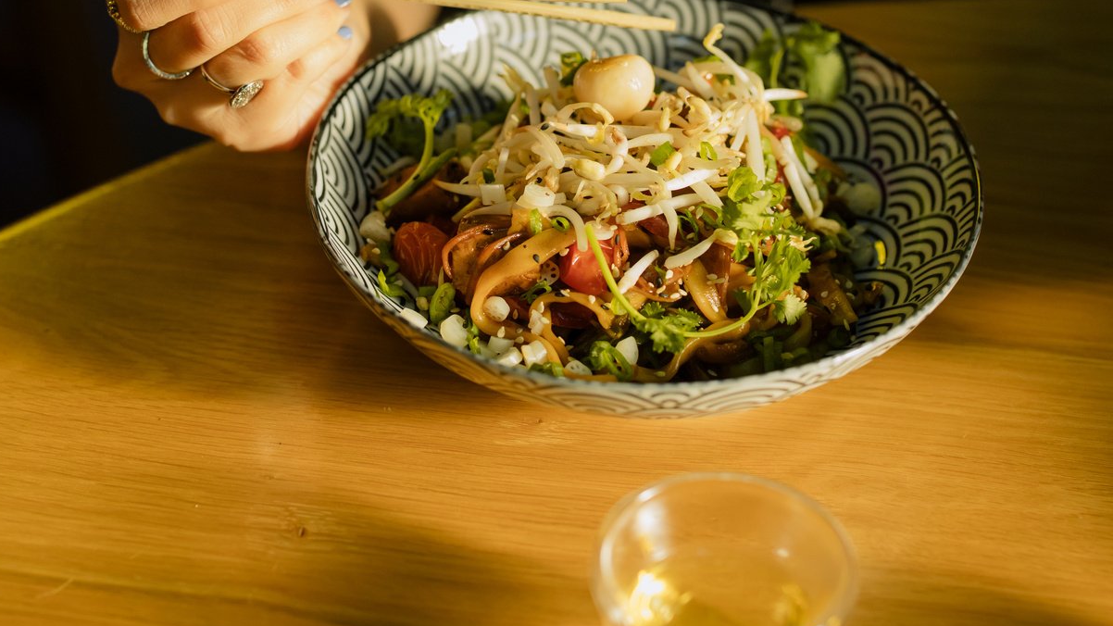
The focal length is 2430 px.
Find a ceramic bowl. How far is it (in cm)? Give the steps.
Pixel: (846, 129)
Edge pixels: (309, 151), (981, 213)
Size in the image = sqrt((981 - 309)^2 + (213 - 151)^2) = 675 px
Actual size ≈ 21.3 cm
Depth = focal length * actual size / size in the image = 2430 * 21.3 / 675 = 76.7 cm
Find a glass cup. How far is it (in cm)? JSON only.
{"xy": [721, 597], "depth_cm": 63.2}
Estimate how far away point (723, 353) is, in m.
0.70
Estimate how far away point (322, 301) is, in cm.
75.6
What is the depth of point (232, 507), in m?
0.68
